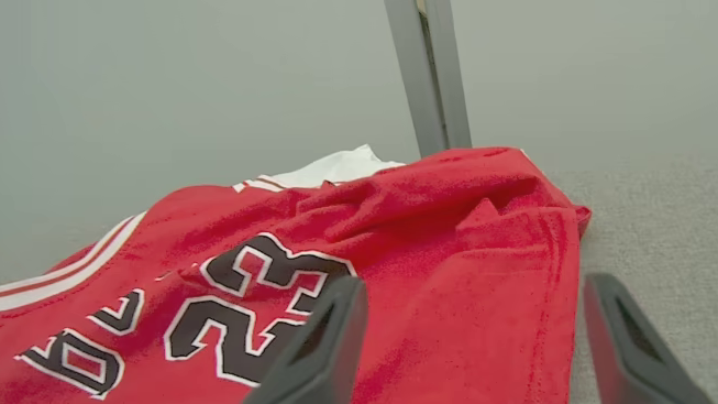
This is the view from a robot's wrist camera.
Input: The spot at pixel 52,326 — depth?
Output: That's 35.2 cm.
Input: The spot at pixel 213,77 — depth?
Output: That's 81.0 cm.
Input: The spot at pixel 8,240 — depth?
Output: That's 56.0 cm.
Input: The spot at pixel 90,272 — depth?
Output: That's 39.2 cm.
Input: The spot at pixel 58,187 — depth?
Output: That's 99.7 cm.
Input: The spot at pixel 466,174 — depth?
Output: That's 29.3 cm.
